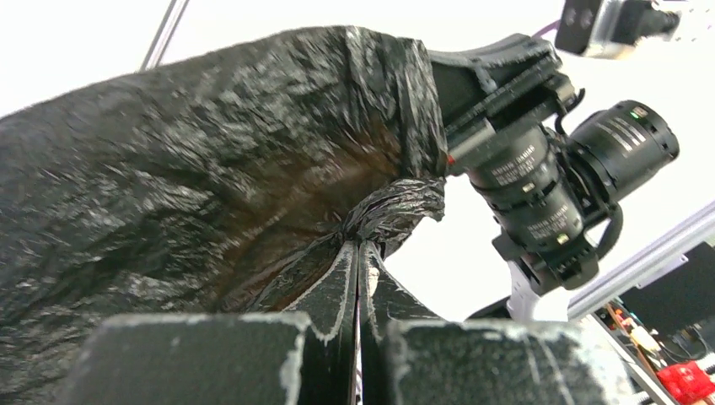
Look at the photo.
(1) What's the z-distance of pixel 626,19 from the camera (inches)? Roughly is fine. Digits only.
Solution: 8
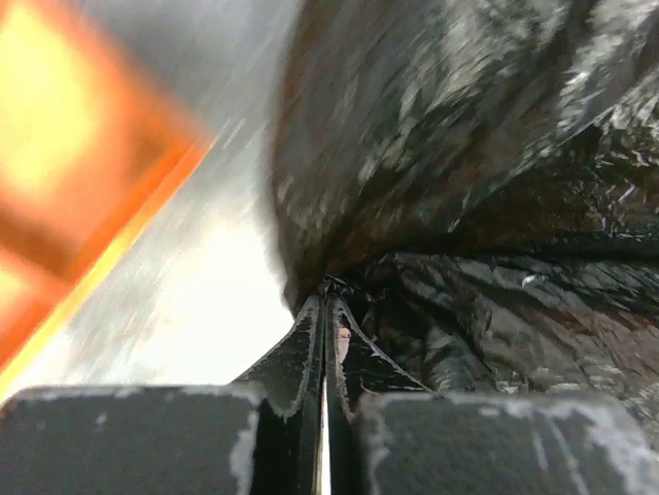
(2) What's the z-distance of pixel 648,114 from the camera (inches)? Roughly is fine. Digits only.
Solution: 10
